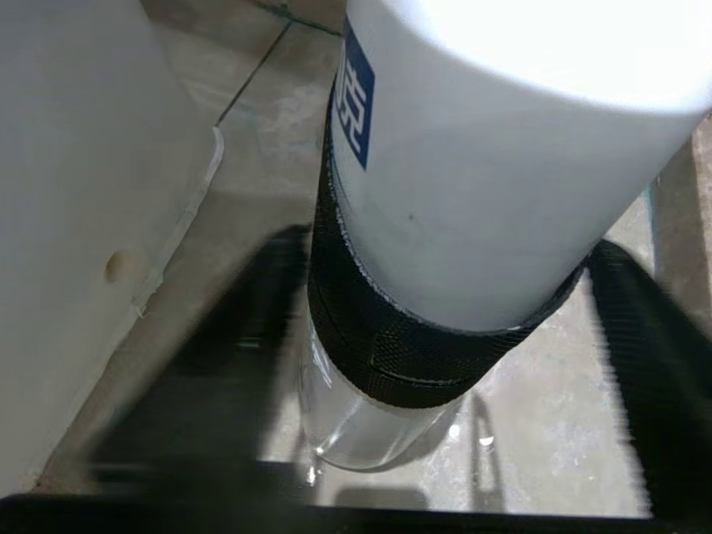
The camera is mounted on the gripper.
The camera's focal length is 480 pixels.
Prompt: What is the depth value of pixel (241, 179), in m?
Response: 0.299 m.

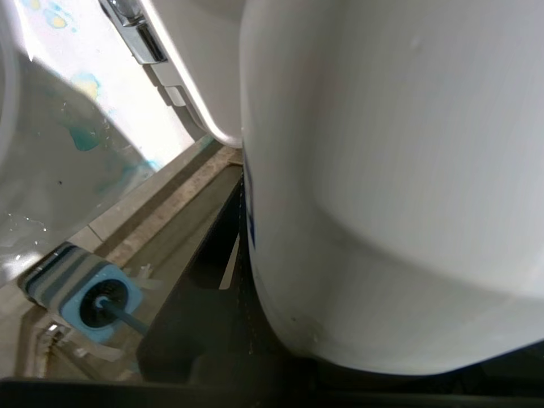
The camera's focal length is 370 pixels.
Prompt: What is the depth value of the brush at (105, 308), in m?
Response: 0.582 m.

